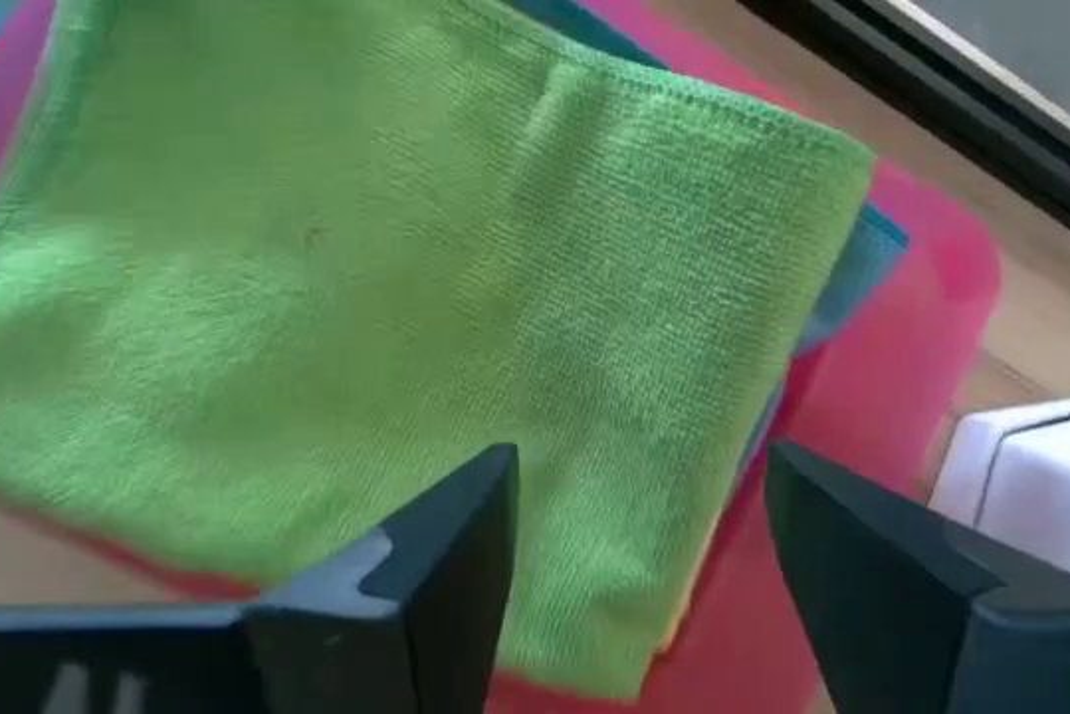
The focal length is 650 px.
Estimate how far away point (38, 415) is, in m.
0.142
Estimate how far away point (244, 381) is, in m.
0.154
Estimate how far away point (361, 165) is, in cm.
16.3
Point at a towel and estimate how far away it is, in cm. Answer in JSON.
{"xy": [428, 244], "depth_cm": 16.5}
